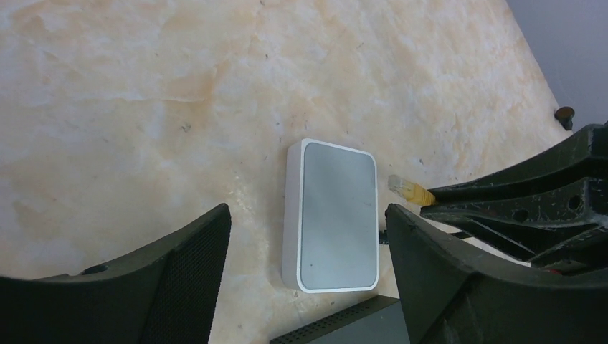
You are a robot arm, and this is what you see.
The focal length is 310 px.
Which has the larger depth value, the surface at (401, 77) or the surface at (160, 107)? The surface at (401, 77).
What is the direct line distance between the surface at (399, 125) and the surface at (401, 77)? Measure in cm. 5.5 cm.
Which one is closer to the lens, the surface at (520, 94) or the surface at (125, 133), in this image? The surface at (125, 133).
Which sits further from the lens, the surface at (329, 158) or the surface at (399, 125)? The surface at (399, 125).
